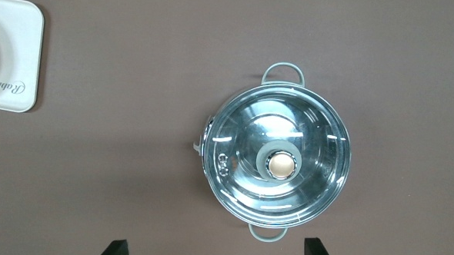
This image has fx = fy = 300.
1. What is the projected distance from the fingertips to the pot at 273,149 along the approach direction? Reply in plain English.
To be level with the pot at 273,149, the gripper must still advance 28.7 cm.
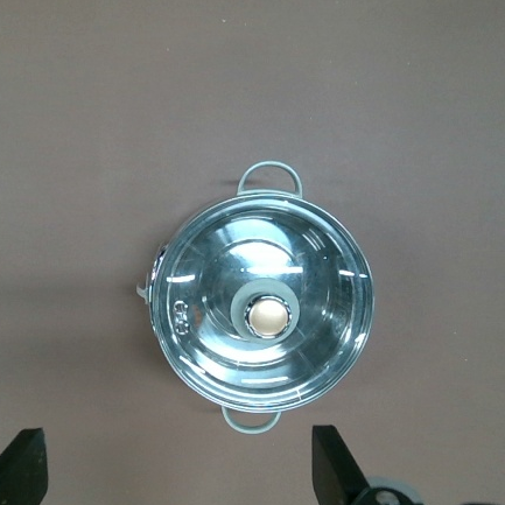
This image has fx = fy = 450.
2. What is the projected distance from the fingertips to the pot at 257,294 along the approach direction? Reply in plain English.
To be level with the pot at 257,294, the gripper must still advance 28.7 cm.
